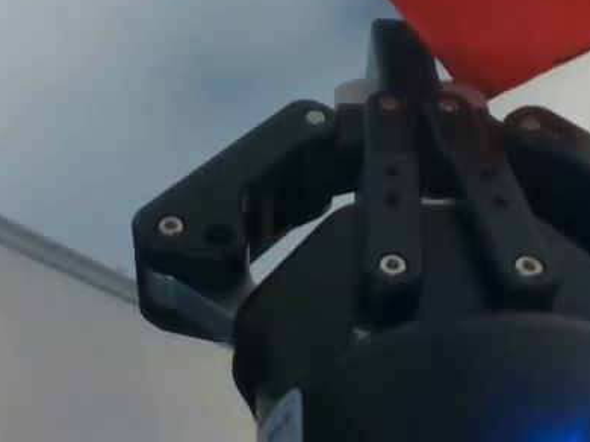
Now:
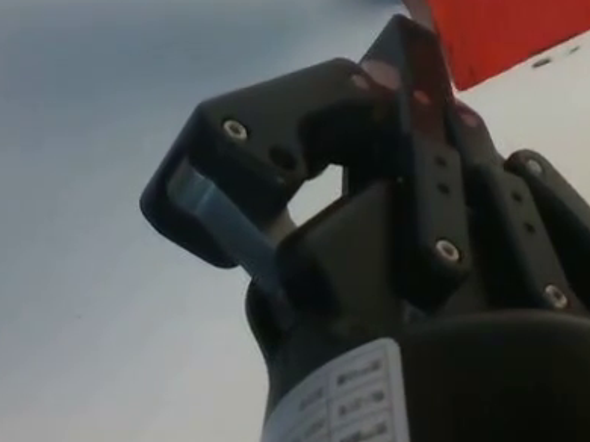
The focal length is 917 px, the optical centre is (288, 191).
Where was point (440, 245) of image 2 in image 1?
moved
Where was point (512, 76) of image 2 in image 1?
out of view
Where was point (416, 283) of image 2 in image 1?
moved
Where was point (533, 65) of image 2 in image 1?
out of view
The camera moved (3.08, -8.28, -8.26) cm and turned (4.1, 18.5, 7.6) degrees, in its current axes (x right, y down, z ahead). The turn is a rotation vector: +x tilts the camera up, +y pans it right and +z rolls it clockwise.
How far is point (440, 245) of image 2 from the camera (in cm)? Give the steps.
Same point in image 1: it moved, so can't triangulate
Depth ≈ 15.0 cm
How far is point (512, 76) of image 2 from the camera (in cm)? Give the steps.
Same point in image 1: out of view, so can't triangulate
Depth ≈ 35.3 cm
